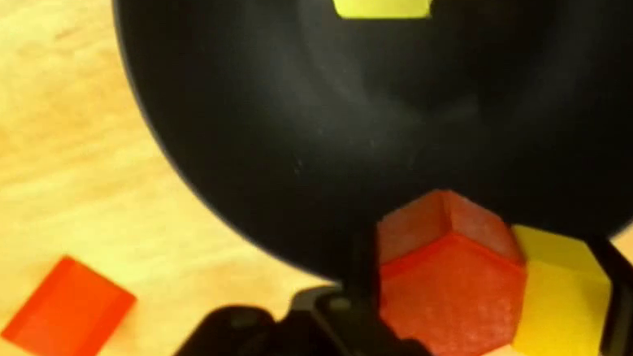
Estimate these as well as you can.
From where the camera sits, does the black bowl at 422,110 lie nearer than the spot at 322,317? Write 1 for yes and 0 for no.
0
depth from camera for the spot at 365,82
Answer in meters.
0.231m
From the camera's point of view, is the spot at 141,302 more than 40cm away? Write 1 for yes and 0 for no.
0
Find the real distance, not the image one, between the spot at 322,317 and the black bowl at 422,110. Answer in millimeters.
134mm
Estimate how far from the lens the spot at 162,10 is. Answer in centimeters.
18.8cm
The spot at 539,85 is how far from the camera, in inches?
8.3in
